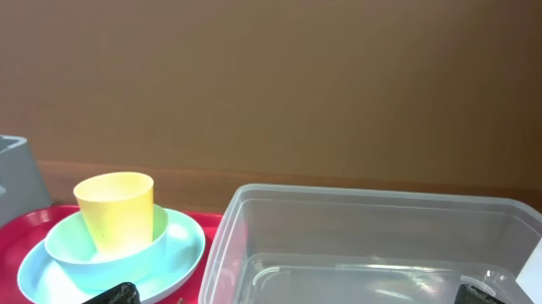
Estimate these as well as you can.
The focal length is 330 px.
Is the Euclidean distance from the gripper fingertips to the cup greater than 400 millimeters? Yes or no?

no

Does pushing the gripper 300 millimeters ahead make its fingertips overshoot the light-blue plate near 45,285? Yes or no?

yes

Relative to the gripper, is the light-blue plate near 45,285 on the right or the left in this photo?

left

Moving the light-blue plate near 45,285 toward the cup: up or down, as seen in the picture?

up

